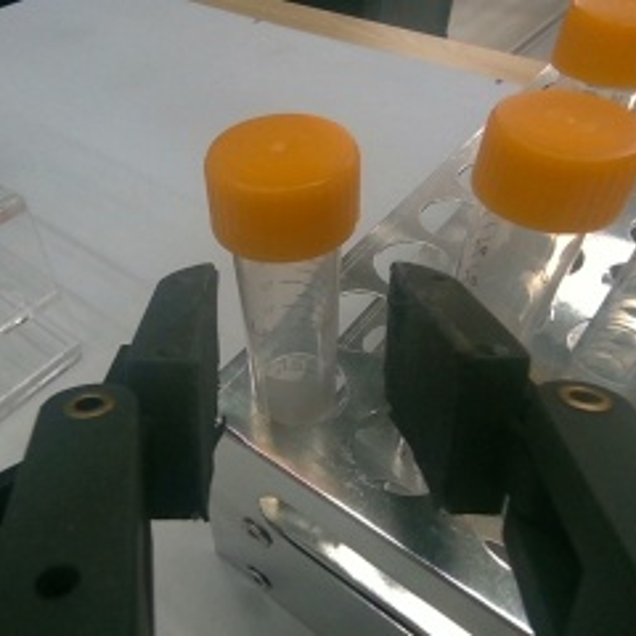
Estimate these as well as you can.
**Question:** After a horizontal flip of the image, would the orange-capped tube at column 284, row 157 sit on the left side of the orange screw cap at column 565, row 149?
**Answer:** no

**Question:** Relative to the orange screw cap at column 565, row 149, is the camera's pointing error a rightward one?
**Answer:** no

